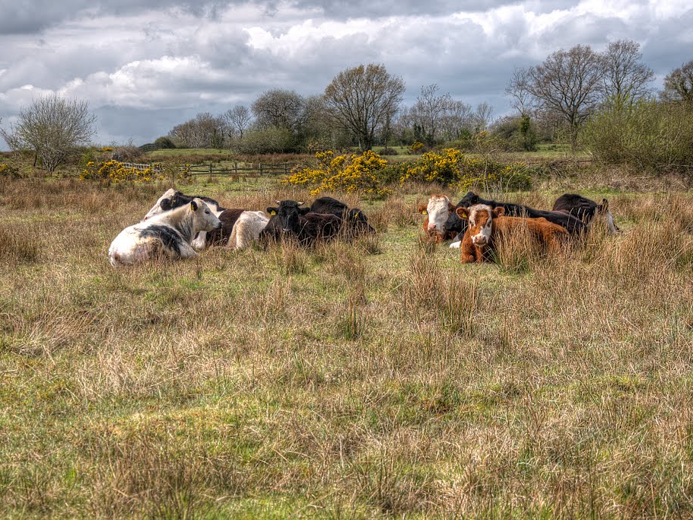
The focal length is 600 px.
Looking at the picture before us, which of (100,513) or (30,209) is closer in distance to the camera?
(100,513)

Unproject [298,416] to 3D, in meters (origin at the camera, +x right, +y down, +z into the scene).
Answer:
(-0.30, 1.00, 3.81)

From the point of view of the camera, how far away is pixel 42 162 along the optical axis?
35.2m

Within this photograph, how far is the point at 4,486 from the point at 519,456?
8.80 ft

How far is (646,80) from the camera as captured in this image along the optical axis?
54.1 m

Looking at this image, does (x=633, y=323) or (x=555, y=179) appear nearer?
(x=633, y=323)

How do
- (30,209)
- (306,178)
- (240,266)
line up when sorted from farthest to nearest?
1. (306,178)
2. (30,209)
3. (240,266)

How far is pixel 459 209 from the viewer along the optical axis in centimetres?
952

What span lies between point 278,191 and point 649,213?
11.3 meters

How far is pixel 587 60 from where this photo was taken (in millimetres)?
52045

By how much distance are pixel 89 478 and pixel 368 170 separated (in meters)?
17.8

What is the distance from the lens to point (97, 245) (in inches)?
415

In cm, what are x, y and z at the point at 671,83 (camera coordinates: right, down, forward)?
(1977, -1074, 3630)

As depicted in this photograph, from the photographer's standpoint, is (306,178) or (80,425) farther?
(306,178)

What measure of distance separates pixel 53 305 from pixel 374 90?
162 feet

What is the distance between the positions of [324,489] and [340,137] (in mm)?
53160

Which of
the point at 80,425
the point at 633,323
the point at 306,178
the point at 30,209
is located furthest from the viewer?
the point at 306,178

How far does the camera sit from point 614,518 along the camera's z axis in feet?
9.05

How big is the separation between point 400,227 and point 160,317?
7783 mm

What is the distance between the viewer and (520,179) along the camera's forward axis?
895 inches

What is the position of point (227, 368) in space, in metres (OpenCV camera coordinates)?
(-0.93, 0.84, 4.68)

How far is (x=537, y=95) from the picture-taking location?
172 ft

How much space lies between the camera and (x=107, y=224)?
1333 centimetres
